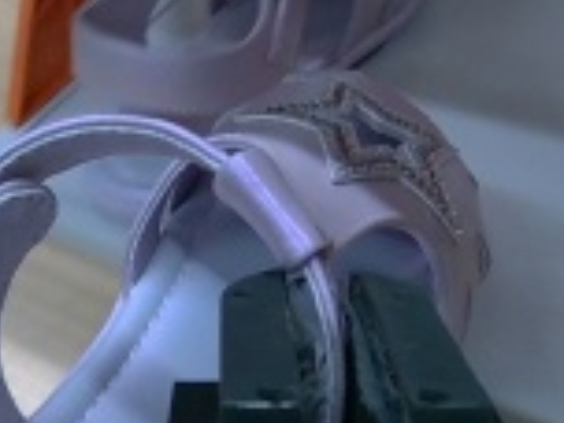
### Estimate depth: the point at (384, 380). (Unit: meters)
0.085 meters.

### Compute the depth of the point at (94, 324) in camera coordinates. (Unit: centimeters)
23.8 centimeters.

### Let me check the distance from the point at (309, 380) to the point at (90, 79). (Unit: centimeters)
15.9 centimeters.

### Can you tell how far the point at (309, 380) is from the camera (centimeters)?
9.1 centimeters.

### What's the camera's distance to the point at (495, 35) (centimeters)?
30.7 centimeters.

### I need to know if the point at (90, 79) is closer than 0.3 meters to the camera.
Yes.

